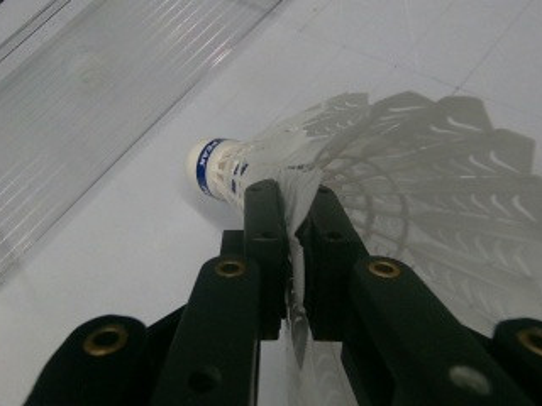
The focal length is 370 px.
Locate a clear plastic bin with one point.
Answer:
(43,119)

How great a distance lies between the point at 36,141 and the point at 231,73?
0.13m

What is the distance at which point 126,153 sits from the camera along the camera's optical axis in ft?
0.65

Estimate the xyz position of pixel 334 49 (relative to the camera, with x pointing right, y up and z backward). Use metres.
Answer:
(0.033, 0.080, -0.193)

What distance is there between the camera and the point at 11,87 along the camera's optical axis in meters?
0.26

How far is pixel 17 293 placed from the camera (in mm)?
174

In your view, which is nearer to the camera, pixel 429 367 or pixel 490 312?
pixel 429 367

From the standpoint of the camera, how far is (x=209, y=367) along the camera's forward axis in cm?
4.9

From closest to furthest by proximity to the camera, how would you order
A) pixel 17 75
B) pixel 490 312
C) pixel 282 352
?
pixel 490 312 → pixel 282 352 → pixel 17 75

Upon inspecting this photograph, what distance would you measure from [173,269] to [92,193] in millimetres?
71

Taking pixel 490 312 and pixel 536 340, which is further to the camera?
pixel 490 312

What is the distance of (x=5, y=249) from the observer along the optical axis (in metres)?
0.19

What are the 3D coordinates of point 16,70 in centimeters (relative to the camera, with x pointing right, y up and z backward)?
(-19.2, 10.0, -26.9)

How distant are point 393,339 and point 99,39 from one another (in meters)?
0.28

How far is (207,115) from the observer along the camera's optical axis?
0.641 ft

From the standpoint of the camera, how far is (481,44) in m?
0.17

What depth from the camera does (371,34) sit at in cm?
19.1
